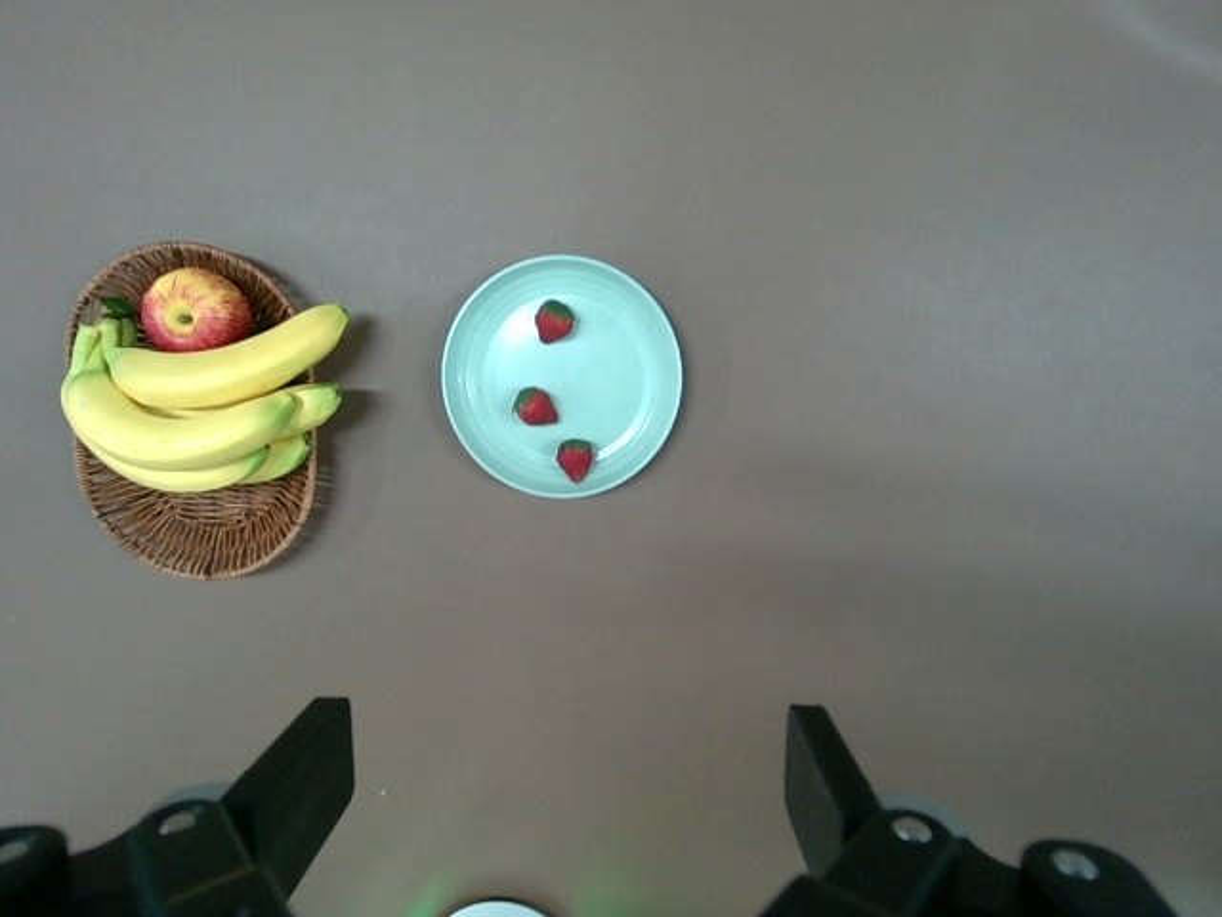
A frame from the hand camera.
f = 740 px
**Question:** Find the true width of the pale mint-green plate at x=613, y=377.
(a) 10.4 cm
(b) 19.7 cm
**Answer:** b

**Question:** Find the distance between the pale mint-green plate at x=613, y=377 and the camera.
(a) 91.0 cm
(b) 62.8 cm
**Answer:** b

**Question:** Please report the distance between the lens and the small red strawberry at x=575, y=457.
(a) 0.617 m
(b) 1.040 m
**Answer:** a

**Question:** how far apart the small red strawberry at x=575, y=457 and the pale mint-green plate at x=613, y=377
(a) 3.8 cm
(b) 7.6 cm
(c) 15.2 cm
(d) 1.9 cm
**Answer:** b

